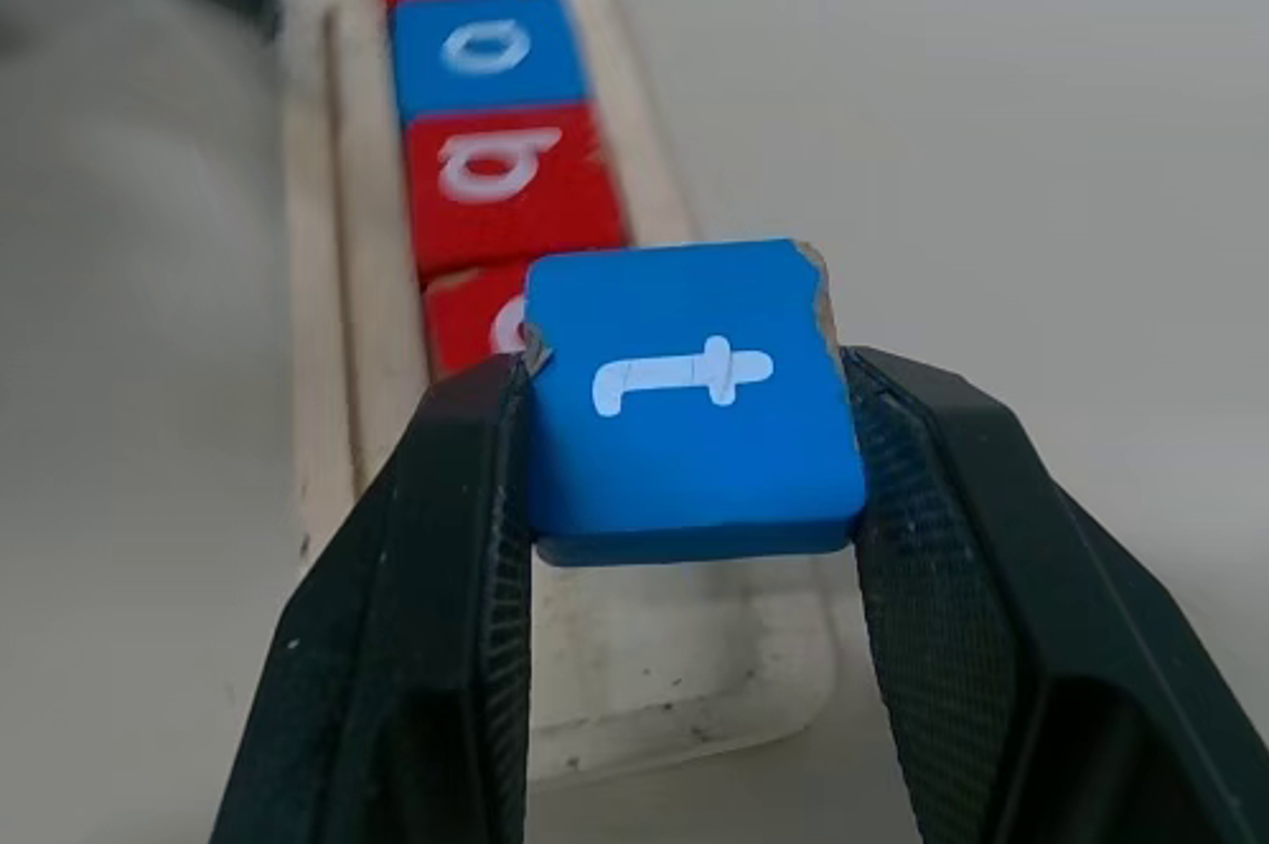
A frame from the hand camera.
If a scanner swept across the photo starting from its left edge, which would it reach first, the blue block at (692, 423) or the red tile at (474, 308)? Format: JSON Answer: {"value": "the red tile"}
If a function returns true when its first argument is nearer the camera, does `check(the blue block at (692, 423), the red block at (507, 186))` return true? Format: JSON Answer: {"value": "yes"}
If two balls were rolled at equal speed straight from the camera, one to the red tile at (474, 308) and one to the blue block at (692, 423), which object would be hit first, the blue block at (692, 423) or the red tile at (474, 308)? Format: JSON Answer: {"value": "the blue block"}
To set a block down between the blue block at (692, 423) and the red tile at (474, 308) in the image, which side of the red tile at (474, 308) should it go on, right or left? Format: JSON Answer: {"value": "right"}
